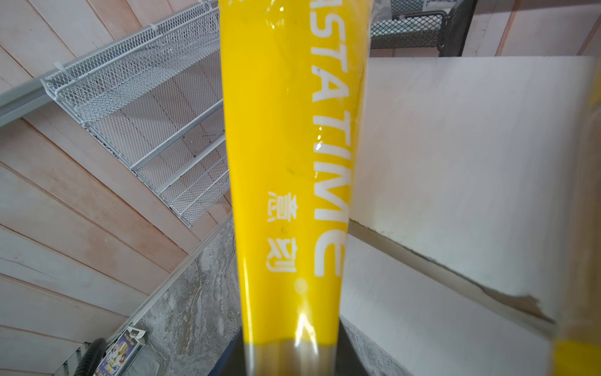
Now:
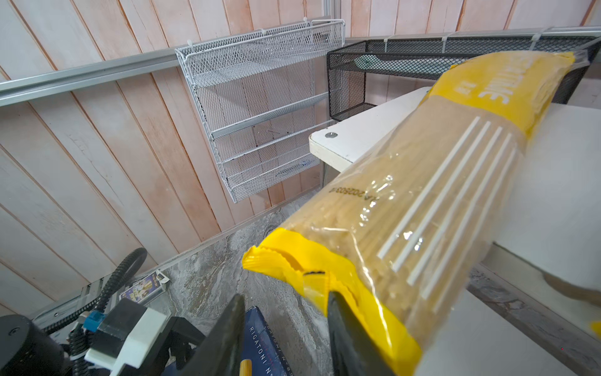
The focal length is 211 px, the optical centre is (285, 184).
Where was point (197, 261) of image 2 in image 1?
[170, 298]
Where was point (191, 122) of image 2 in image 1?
[104, 157]
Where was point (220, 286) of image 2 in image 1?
[203, 314]
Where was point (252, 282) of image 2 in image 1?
[234, 296]
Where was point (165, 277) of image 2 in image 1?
[140, 331]
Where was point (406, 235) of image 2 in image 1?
moved
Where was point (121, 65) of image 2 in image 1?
out of view
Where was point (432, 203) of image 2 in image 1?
moved
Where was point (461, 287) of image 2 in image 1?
moved
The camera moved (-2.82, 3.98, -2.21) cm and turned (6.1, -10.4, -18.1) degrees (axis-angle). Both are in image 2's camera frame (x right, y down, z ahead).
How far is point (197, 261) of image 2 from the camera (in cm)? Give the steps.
In image 1: (170, 298)
Lens distortion: small, but non-square pixels can throw off triangulation
Depth ≈ 55.7 cm
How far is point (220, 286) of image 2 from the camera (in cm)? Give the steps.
In image 1: (203, 314)
Lens distortion: small, but non-square pixels can throw off triangulation
Depth ≈ 49.1 cm
